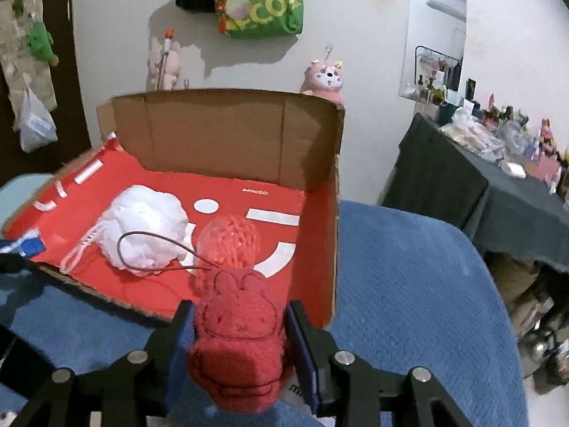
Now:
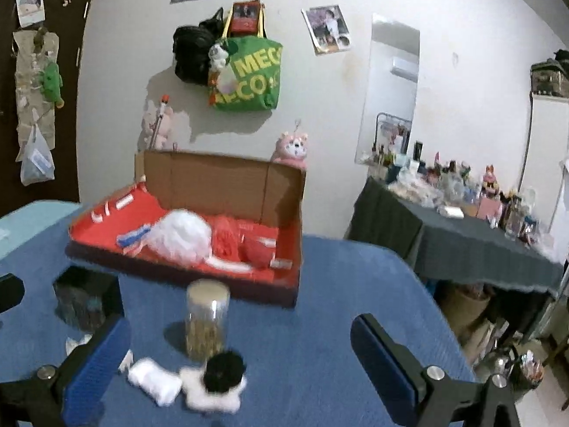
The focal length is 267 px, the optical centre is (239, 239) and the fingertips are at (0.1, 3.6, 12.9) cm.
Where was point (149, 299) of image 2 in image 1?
[91, 338]
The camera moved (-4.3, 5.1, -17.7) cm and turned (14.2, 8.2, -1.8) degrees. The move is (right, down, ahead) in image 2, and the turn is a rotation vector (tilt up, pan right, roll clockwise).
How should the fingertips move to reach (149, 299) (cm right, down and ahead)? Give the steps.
Match in image 1: (91, 338)
Lens distortion: too large to triangulate
Depth by eye ≈ 32.8 cm
Right of the camera ≈ -11.8 cm
Down from the camera ≈ 7.9 cm
Offset = (right, down, depth) - fingertips = (-11.8, 7.9, 32.8) - (0.1, 3.6, 12.9) = (-11.9, 4.3, 19.9) cm
Between the fingers? no
